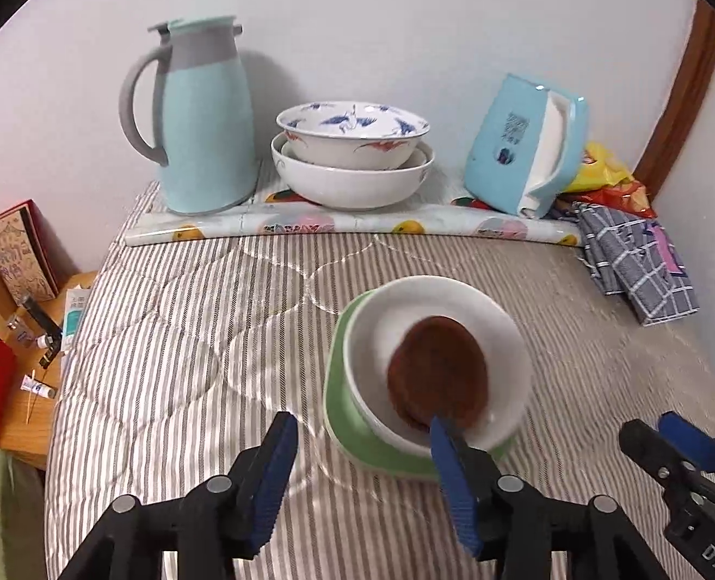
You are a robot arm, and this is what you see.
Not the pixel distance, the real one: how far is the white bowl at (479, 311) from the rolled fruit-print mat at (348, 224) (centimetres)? 19.1
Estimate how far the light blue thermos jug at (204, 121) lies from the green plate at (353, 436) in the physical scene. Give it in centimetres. 34.1
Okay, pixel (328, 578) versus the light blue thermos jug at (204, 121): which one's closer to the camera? pixel (328, 578)
